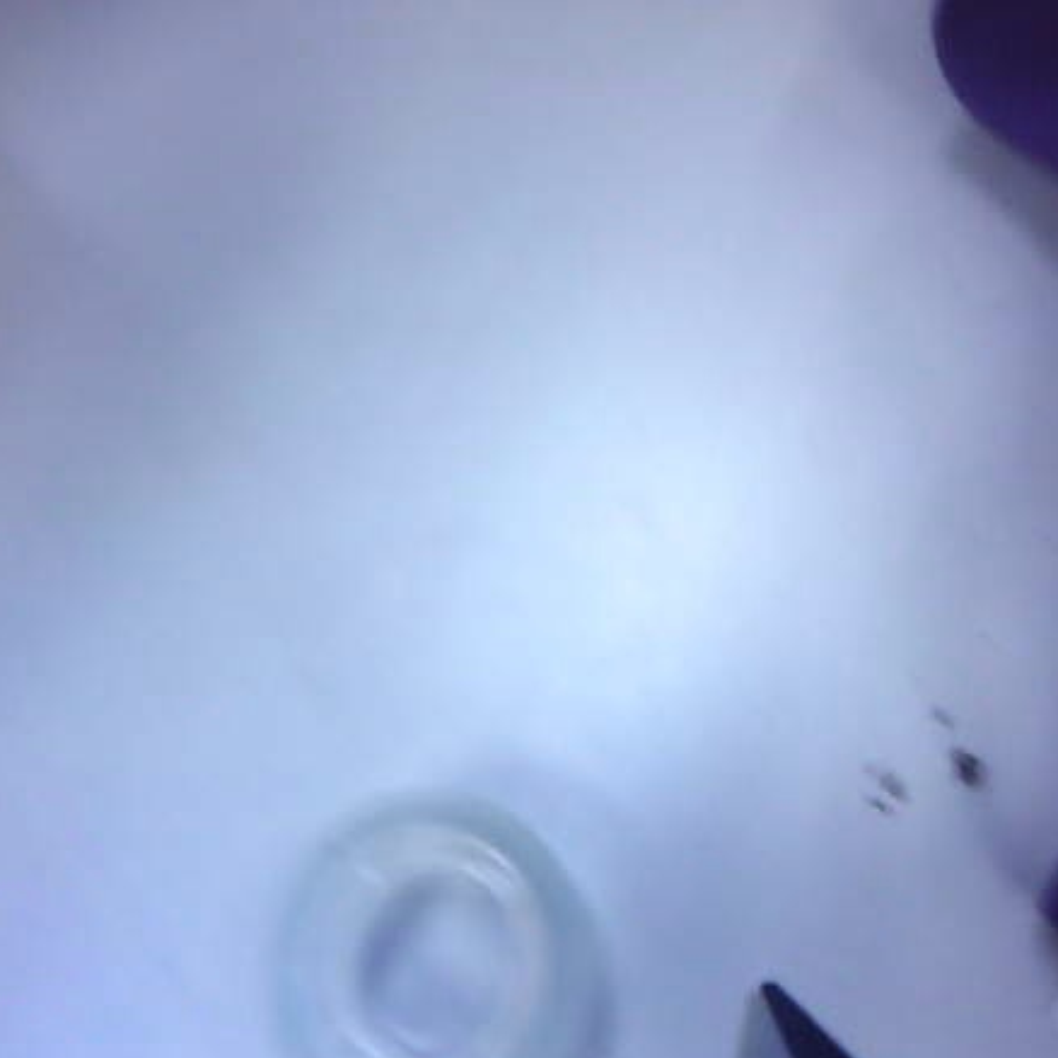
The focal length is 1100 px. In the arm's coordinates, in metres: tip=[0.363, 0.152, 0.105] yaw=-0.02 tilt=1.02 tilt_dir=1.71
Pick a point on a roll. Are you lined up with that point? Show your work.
Roll: at (433, 969)
Spot straight below the gripper: (502, 1050)
Offset right in the image ≈ -0.010 m
Offset up in the image ≈ 0.011 m
Image right, in the arm's axes = (cos(yaw), sin(yaw)) = (cos(-0.02), sin(-0.02)) = (1.000, -0.020)
Image up, in the arm's axes = (-sin(yaw), cos(yaw)) = (0.020, 1.000)
Move = offset right · image right + offset up · image up = -0.010 · (1.000, -0.020) + 0.011 · (0.020, 1.000) = (-0.010, 0.011) m
New position = tip + move = (0.363, 0.152) + (-0.010, 0.011) = (0.353, 0.163) m
Distance to move = √((-0.010)² + 0.011²) = 0.015 m
Lined up (within 0.02 m)? 0.015 < 0.02, so yes
